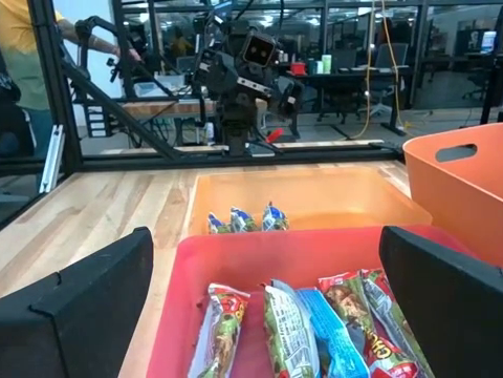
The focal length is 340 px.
the red-and-green bars at pixel (288, 332) approach depth from the gripper tips (inches): 4.2
Camera frame vertical offset sign from the tool axis for the red-and-green bars at pixel (288, 332): down
required lateral move for the red-and-green bars at pixel (288, 332): right
